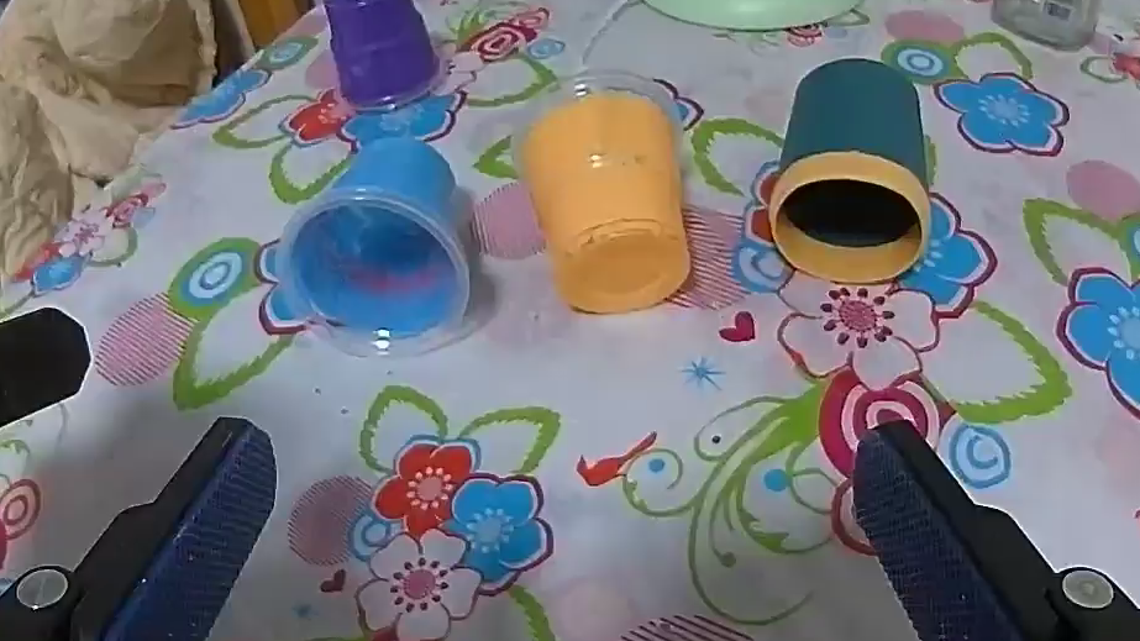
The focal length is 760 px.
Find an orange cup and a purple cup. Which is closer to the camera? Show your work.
Orange cup: pixel (609, 195), depth: about 28.6 cm
Purple cup: pixel (379, 36), depth: about 43.7 cm
Comparison: 28.6 < 43.7
Closer to the camera: orange cup
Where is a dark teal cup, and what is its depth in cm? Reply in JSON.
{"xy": [852, 174], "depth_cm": 27.3}
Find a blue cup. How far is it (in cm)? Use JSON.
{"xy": [383, 246], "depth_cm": 34.6}
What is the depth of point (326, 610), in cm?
22.2
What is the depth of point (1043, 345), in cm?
26.2
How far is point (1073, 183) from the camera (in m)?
0.33
